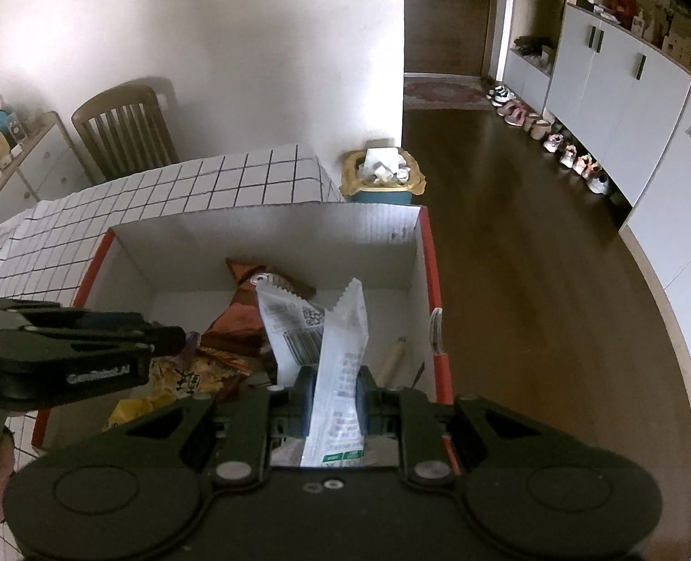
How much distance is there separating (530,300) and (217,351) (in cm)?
122.3

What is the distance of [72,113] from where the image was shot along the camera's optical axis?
0.853 m

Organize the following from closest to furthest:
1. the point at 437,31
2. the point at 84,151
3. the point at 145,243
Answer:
the point at 145,243 < the point at 84,151 < the point at 437,31

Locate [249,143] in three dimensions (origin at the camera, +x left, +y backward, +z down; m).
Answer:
(0.354, -1.154, -0.516)

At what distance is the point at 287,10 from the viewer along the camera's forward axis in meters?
0.753

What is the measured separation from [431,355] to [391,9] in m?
1.055

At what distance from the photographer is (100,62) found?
2.391 ft

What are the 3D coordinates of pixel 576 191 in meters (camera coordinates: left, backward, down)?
(-1.310, -1.529, -0.519)

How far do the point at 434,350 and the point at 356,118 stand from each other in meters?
1.119

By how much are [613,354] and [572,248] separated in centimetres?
53.3

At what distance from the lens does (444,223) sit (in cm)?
140.3

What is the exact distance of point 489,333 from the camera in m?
1.084

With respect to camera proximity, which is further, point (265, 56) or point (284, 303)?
point (265, 56)

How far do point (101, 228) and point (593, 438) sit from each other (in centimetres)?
143.4

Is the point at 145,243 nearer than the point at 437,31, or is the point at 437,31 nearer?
the point at 145,243

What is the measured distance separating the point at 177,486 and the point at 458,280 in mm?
1265

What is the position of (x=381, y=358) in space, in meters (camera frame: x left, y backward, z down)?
(-0.032, -0.288, 0.068)

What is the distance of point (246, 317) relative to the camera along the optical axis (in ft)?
0.820

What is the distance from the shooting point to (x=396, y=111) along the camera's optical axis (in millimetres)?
1095

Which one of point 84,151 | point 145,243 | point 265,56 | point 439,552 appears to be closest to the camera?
point 439,552

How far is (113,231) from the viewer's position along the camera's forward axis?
0.260 m

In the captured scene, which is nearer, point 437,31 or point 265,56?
point 265,56

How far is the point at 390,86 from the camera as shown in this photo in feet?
3.320
